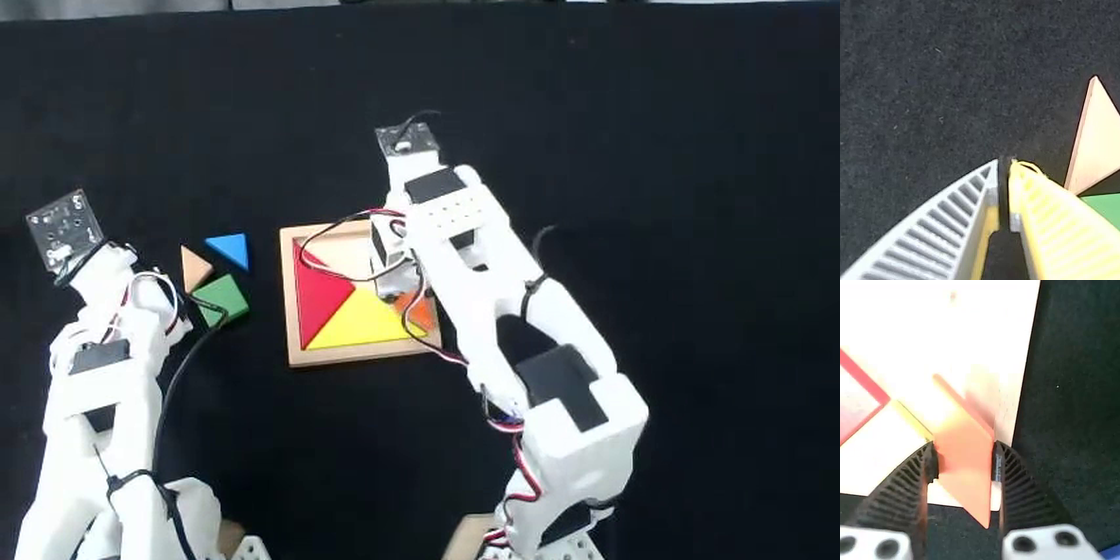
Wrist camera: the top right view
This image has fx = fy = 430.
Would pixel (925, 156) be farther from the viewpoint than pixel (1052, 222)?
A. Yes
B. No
A
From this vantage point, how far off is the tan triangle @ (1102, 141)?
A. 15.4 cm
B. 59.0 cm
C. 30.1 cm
A
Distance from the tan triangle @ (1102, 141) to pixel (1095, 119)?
0.8 cm.
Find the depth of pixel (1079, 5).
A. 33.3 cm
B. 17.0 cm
B
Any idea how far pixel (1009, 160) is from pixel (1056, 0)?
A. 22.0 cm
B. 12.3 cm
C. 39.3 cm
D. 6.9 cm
D
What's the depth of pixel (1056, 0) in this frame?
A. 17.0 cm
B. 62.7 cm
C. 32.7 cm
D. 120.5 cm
A
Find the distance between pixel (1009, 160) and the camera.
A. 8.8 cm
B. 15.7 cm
B
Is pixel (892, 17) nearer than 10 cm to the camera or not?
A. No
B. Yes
A
